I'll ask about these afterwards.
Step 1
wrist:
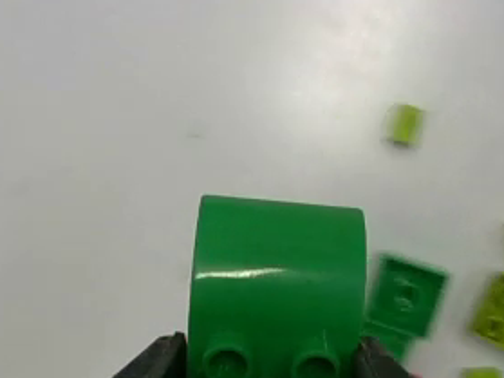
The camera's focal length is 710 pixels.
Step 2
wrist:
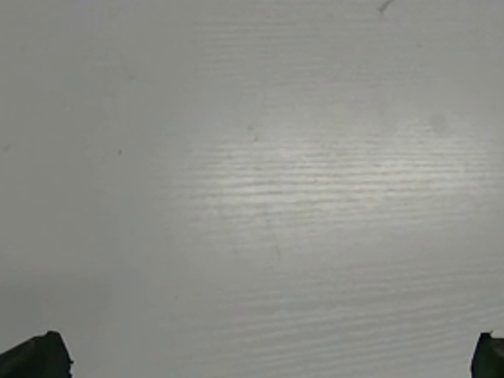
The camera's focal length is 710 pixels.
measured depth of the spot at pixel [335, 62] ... 14.8 in
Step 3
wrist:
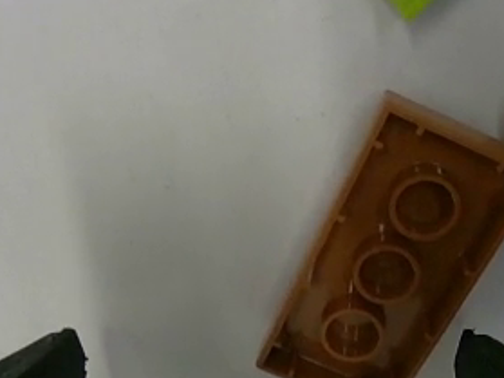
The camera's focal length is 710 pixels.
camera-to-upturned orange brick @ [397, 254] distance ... 5.4 in
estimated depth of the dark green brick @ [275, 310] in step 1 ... 5.1 in
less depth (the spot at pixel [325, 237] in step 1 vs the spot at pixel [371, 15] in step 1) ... The spot at pixel [325, 237] in step 1
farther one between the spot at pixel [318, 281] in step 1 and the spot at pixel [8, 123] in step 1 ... The spot at pixel [8, 123] in step 1
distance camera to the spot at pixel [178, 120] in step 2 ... 14.0 in
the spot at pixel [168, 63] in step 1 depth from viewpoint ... 13.5 in
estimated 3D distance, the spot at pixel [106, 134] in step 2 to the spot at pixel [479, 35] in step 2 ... 8.4 in
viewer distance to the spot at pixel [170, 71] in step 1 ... 13.5 in
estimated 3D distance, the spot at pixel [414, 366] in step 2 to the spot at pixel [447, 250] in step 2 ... 2.7 in
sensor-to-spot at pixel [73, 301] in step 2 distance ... 13.4 in
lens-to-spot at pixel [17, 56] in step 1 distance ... 13.8 in
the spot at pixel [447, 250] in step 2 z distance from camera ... 15.5 in
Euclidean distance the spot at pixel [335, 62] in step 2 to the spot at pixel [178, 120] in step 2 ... 3.5 in
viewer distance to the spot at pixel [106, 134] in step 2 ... 13.7 in
